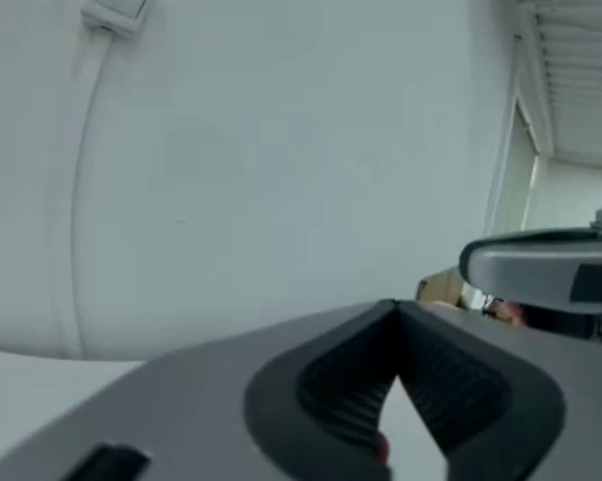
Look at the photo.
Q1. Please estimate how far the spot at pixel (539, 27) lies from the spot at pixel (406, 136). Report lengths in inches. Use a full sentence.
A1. Measured in 3D, the distance from the spot at pixel (539, 27) to the spot at pixel (406, 136) is 74.8in.

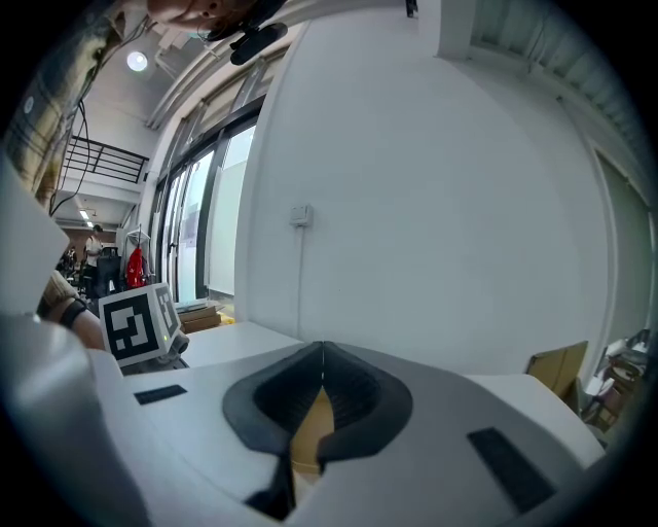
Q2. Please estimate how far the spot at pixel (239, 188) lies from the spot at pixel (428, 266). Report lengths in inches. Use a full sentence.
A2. Measured in 3D, the distance from the spot at pixel (239, 188) to the spot at pixel (428, 266) is 60.3in.

